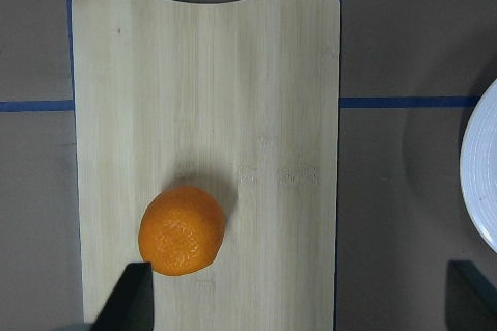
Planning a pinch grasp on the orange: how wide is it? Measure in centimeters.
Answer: around 6.8 cm
